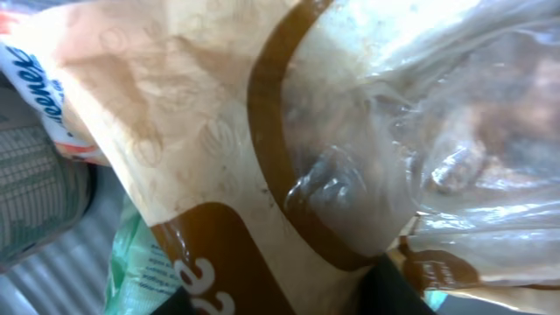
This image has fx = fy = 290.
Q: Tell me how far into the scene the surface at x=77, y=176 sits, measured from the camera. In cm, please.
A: 10.8cm
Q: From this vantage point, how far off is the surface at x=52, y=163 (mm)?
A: 99mm
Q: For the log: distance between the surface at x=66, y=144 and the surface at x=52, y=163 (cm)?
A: 1.0cm
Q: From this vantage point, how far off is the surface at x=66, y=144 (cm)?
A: 9.6cm
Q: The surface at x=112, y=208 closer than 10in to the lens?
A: Yes
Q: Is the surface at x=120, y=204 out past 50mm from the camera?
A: Yes
